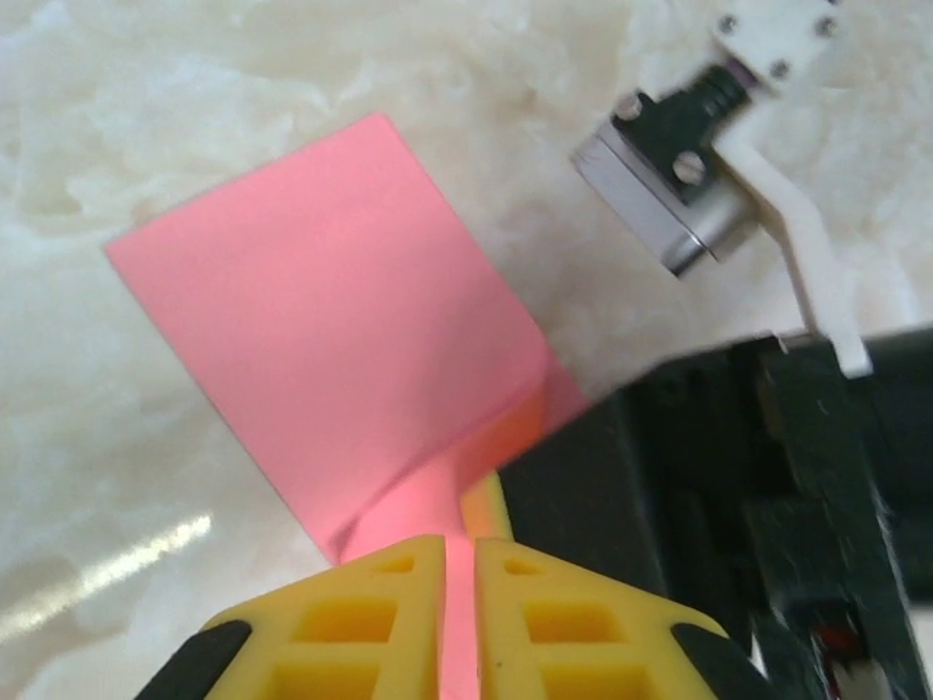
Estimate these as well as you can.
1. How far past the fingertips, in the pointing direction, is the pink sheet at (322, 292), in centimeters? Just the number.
9.3
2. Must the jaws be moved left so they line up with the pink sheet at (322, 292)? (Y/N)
Y
